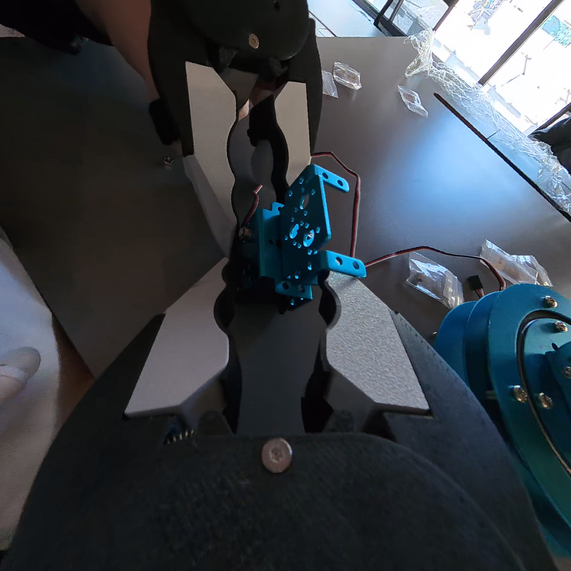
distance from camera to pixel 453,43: 254.9 cm
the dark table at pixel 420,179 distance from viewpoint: 30.0 cm
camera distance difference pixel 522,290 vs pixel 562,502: 4.7 cm
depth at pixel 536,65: 227.5 cm
